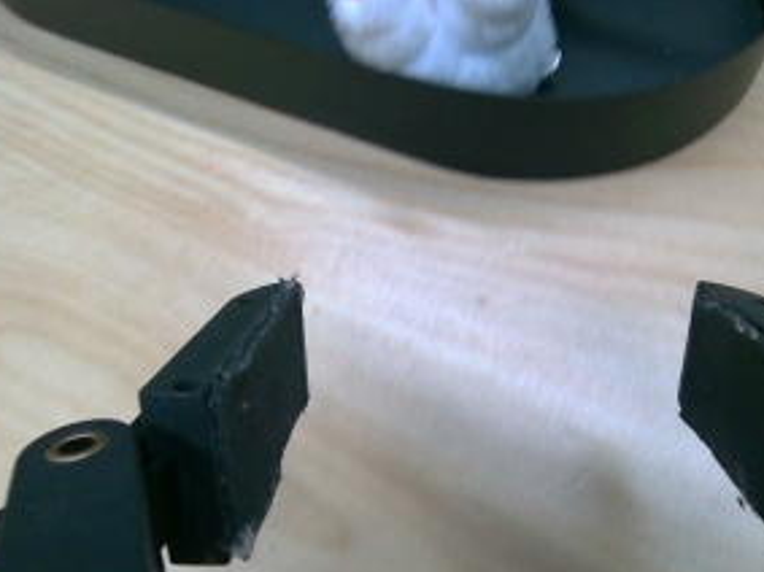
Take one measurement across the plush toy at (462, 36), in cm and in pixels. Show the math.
Actual span ≈ 5.2 cm
Opposite edges: (338, 36), (557, 36)
Apparent span = 557 − 338 = 219 px
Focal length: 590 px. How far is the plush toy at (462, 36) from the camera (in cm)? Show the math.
Distance from the camera = focal length × actual span ÷ apparent span = 590 × 5.2 ÷ 219 = 14.0 cm
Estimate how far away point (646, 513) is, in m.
0.118
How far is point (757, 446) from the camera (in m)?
0.079
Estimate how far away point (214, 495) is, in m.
0.067
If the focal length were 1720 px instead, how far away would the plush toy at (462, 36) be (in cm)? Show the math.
Distance from the camera = focal length × actual span ÷ apparent span = 1720 × 5.2 ÷ 219 = 40.8 cm
